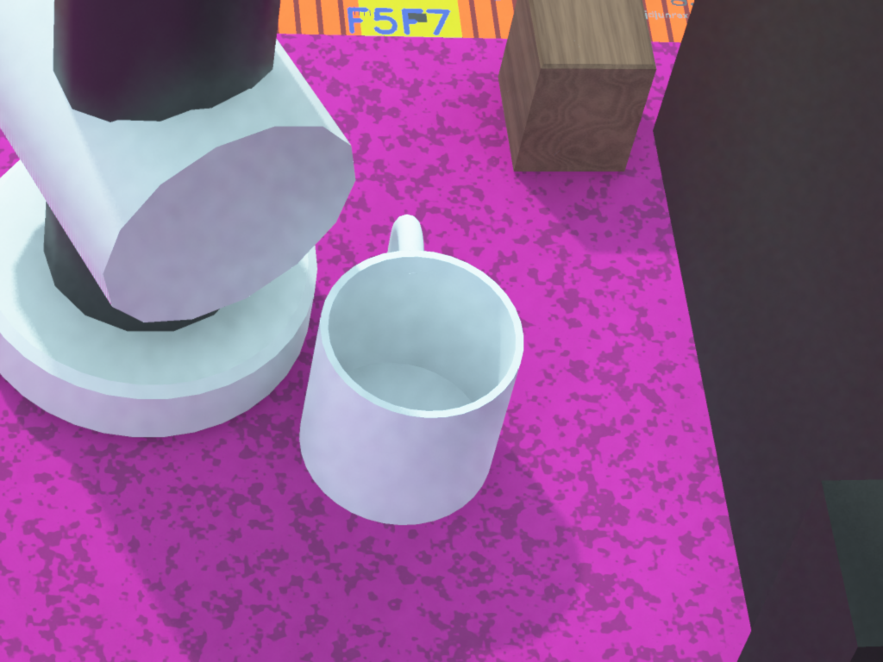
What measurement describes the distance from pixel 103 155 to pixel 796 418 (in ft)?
0.884

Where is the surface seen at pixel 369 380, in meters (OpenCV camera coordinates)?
(-0.029, 0.020, 1.163)

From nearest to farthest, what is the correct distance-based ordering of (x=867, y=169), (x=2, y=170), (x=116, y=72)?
(x=867, y=169) < (x=116, y=72) < (x=2, y=170)

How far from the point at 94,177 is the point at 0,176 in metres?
0.188

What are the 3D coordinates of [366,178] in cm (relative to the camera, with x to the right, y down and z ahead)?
(-3.3, -6.6, 123.0)

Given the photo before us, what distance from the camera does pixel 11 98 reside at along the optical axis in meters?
1.060

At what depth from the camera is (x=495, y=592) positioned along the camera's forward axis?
3.667 ft

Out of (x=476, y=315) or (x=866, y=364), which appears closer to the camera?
(x=866, y=364)

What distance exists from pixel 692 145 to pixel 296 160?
14.8 cm

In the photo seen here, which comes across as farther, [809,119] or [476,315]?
[476,315]

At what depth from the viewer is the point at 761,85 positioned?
0.973 meters

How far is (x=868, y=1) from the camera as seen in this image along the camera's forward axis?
0.864 m

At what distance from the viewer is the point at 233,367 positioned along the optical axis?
112.0cm

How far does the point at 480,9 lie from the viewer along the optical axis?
232.2 cm

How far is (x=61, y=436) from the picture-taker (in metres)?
1.131

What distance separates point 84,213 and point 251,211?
62mm

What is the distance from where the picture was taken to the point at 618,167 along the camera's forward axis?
1.248 m

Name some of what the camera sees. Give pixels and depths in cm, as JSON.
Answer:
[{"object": "mug", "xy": [411, 360], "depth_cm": 116.8}]
